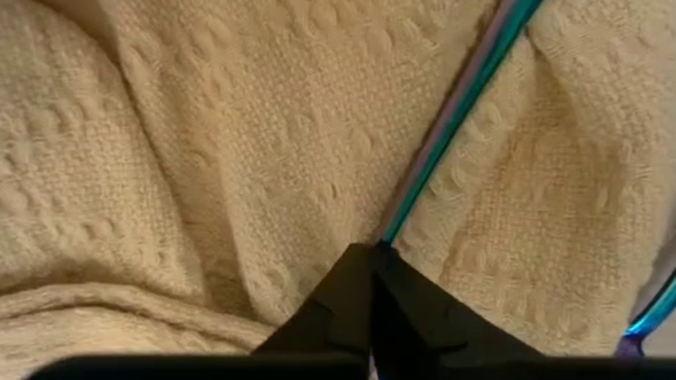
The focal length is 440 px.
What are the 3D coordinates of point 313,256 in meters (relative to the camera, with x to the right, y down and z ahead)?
(-0.007, 0.019, 0.123)

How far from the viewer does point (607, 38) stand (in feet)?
0.32

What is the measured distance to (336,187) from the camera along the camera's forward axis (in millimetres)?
115

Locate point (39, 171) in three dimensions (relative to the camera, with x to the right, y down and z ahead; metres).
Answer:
(-0.074, -0.004, 0.104)

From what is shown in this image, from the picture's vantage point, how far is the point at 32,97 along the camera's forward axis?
9.7cm

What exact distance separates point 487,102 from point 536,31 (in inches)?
0.74

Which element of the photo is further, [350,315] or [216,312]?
[216,312]

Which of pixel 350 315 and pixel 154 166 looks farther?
pixel 154 166

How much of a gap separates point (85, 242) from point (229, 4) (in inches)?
2.90

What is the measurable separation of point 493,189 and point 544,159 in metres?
0.01

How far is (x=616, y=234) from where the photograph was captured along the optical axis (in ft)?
0.38

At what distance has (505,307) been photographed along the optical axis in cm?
12.6

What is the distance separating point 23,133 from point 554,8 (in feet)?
0.41

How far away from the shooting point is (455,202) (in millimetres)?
116

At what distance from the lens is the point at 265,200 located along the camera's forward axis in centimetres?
11.6

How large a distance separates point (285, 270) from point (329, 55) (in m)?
0.06

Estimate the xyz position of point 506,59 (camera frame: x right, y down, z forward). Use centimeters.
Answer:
(4.0, -3.1, 10.3)

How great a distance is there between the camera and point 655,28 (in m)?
0.10

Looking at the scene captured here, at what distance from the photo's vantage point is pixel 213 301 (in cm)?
13.0

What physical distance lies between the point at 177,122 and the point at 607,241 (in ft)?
0.39
